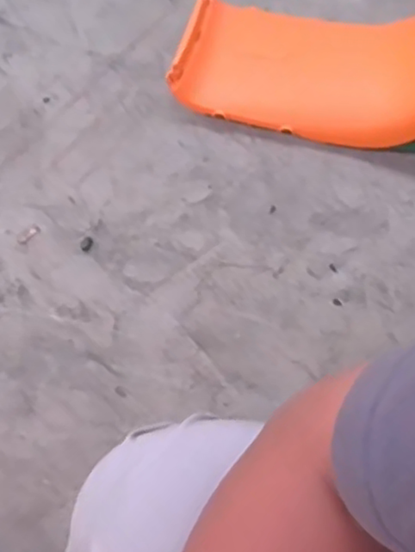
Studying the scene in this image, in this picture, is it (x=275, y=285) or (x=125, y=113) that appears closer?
(x=275, y=285)

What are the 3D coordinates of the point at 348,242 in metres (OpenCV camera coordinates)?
(0.243, -0.056, 1.129)

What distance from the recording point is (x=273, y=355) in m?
1.019

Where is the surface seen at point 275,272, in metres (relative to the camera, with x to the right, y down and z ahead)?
(0.113, -0.006, 1.095)

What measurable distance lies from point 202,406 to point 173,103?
61.9 centimetres

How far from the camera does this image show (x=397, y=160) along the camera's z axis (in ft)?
4.029

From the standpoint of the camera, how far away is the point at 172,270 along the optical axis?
3.610 feet

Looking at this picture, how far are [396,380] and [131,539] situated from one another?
0.190 meters

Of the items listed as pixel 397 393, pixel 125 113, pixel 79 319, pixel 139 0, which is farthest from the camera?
pixel 139 0

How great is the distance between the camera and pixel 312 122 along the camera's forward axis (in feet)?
4.061

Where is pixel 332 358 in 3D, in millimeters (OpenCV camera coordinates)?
(195, 128, 1016)

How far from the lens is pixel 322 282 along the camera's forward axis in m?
1.084

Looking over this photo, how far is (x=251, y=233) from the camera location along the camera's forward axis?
113.8cm

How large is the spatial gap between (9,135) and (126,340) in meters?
0.487

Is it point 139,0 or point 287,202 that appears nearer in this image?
point 287,202

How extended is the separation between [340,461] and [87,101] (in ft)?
3.789

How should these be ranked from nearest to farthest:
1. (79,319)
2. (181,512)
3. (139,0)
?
(181,512)
(79,319)
(139,0)

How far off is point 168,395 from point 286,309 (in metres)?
0.234

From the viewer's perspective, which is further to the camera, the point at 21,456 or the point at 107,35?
the point at 107,35

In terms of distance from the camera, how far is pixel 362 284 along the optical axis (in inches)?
42.67

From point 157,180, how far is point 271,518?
95.2 cm

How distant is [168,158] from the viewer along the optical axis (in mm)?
1233

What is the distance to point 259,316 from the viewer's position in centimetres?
105.0
